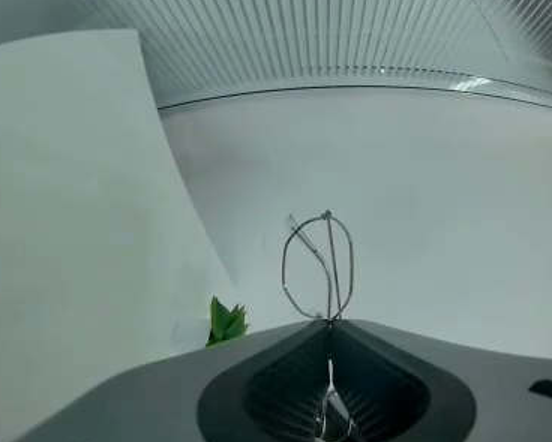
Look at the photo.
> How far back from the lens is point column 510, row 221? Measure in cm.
51.8 centimeters.
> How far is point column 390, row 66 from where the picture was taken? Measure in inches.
17.9 inches.
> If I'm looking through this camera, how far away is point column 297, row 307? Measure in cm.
70.9 centimeters.
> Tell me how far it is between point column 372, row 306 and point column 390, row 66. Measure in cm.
70.7 centimeters.
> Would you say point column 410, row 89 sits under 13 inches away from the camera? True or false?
False.
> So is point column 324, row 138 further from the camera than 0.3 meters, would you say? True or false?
True.
